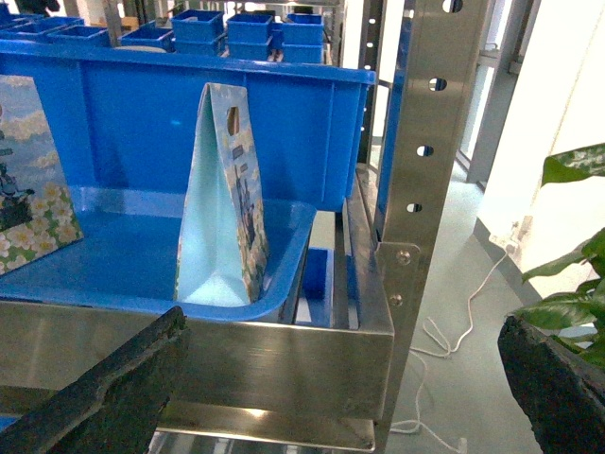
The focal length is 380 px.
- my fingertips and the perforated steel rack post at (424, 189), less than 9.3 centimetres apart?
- no
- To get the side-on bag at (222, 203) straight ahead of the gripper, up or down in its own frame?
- To aim directly at the side-on bag at (222, 203), the end effector must shift, in its own frame, down.
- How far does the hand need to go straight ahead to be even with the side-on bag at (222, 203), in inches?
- 6.1 inches from the fingertips.
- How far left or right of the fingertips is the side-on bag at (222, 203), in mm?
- Something like 72 millimetres left.
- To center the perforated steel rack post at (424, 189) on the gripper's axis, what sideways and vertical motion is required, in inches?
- It's 3.2 inches right and 2.1 inches down in the gripper's frame.
